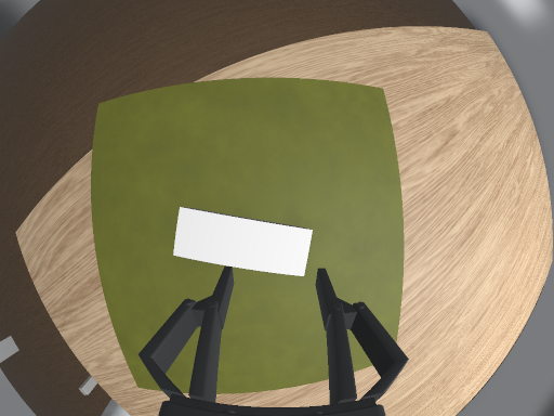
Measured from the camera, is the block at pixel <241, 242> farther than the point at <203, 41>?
no

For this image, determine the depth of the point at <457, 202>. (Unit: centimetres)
30.0 centimetres from the camera.

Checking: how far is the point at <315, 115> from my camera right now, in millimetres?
Close to 261 millimetres.

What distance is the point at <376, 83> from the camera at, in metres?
Close to 0.278 metres.

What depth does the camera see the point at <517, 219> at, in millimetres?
349 millimetres or so.

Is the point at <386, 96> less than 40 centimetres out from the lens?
yes

